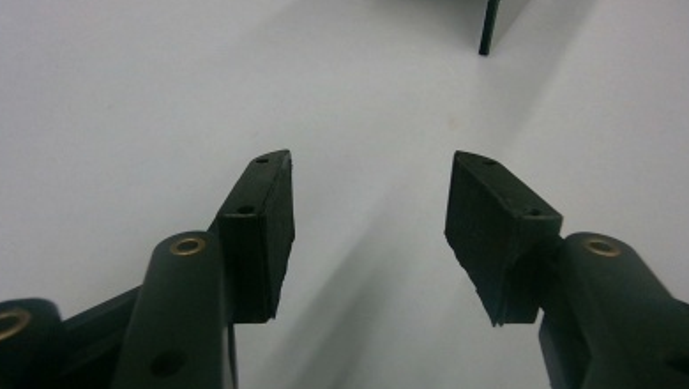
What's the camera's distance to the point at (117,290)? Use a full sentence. The estimated depth of the point at (117,290) from the camera is 126 mm.
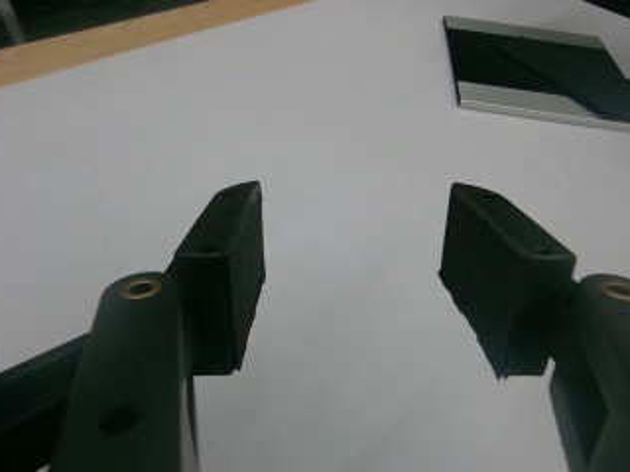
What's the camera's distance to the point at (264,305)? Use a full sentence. The estimated depth of the point at (264,305) from the camera is 207 mm.
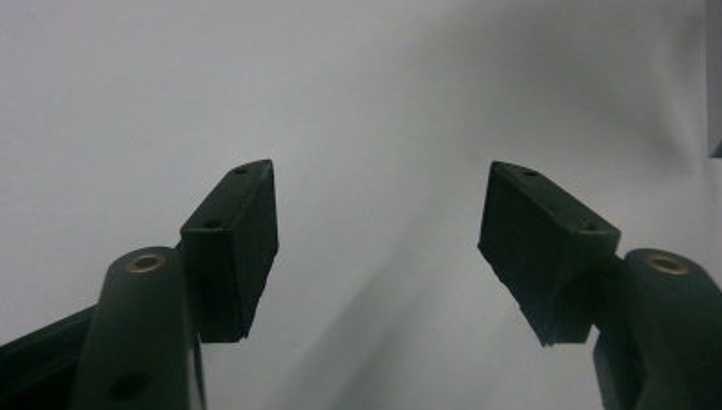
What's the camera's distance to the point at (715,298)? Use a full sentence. The estimated depth of the point at (715,298) from the camera is 65 mm.
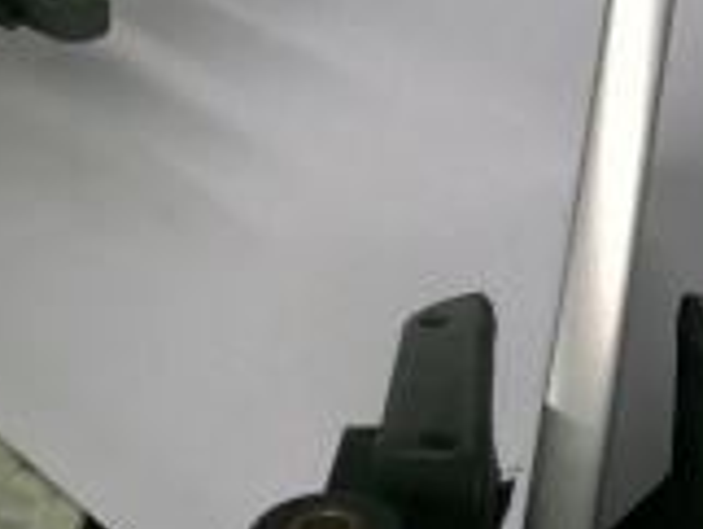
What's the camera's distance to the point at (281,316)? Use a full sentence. The estimated depth of the point at (281,316) from the camera is 276 mm.
